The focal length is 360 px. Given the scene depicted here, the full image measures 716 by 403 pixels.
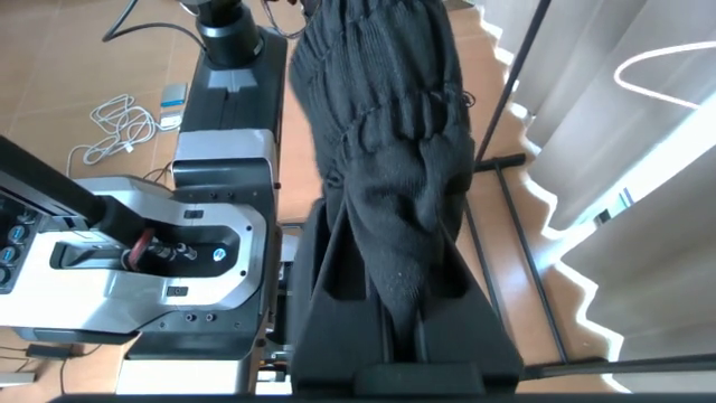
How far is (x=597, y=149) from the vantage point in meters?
0.962

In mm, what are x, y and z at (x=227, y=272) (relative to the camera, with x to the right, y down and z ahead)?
(-163, 93, 462)

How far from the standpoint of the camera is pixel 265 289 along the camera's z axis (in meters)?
0.477

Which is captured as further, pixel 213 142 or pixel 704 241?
pixel 704 241

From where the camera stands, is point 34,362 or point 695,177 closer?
point 695,177

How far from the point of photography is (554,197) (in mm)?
1291

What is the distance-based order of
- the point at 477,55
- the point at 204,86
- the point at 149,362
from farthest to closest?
1. the point at 477,55
2. the point at 204,86
3. the point at 149,362

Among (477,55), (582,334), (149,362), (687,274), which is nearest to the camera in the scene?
(149,362)

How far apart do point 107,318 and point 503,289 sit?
111.0cm

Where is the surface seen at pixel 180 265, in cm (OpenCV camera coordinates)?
(-23.1, 8.7, 47.6)

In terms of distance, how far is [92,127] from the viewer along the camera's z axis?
1.769 m

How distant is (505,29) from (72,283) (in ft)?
5.048

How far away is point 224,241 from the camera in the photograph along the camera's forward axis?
49.0cm

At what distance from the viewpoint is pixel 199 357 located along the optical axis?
40.9 centimetres

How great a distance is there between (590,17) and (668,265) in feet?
2.050

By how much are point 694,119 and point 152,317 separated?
3.144 feet

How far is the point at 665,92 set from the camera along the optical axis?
2.324 ft

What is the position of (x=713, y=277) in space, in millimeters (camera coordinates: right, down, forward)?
(745, 161, 740)

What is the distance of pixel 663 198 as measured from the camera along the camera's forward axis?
2.662 ft

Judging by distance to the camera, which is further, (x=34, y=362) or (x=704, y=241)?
(x=34, y=362)

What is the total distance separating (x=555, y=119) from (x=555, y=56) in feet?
0.669

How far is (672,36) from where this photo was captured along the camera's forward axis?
65.0 centimetres

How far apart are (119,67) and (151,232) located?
199.1 cm
